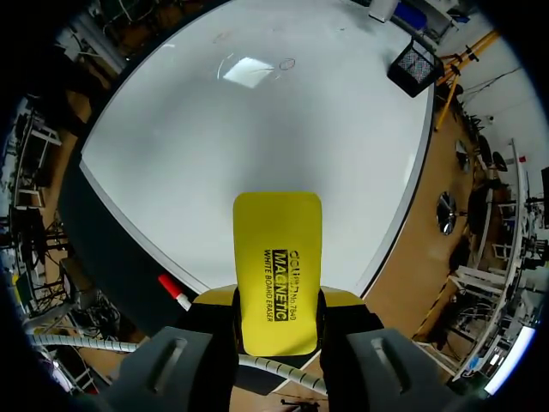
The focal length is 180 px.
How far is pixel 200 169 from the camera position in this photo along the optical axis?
209mm

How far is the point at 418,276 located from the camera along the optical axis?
0.776 feet

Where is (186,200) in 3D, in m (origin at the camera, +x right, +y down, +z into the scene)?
(-0.117, -0.012, 0.207)

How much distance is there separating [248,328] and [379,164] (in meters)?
0.247

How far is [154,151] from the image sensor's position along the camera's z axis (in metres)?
0.207

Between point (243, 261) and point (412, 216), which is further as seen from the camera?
point (412, 216)

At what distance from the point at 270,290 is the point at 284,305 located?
0.042 feet

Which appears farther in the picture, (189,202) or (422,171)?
(422,171)

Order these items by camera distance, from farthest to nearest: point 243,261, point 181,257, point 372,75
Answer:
point 372,75, point 181,257, point 243,261

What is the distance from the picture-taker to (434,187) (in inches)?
9.46

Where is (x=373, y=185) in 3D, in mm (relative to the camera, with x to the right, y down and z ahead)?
(128, -33, 220)

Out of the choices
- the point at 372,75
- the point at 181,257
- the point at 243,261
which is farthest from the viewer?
the point at 372,75

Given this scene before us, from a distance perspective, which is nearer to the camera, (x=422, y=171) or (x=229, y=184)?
(x=229, y=184)

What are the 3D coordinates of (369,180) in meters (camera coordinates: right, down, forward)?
(0.121, -0.040, 0.220)

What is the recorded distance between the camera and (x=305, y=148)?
21.6cm

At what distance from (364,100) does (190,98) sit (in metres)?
0.269

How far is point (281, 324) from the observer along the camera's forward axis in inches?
3.65

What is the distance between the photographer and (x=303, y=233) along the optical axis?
0.320 ft

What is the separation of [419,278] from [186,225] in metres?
0.384

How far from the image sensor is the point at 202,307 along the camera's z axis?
0.078 m

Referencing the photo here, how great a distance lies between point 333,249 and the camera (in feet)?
0.703

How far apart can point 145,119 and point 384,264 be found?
441 mm

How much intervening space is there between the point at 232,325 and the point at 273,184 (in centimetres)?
16.6
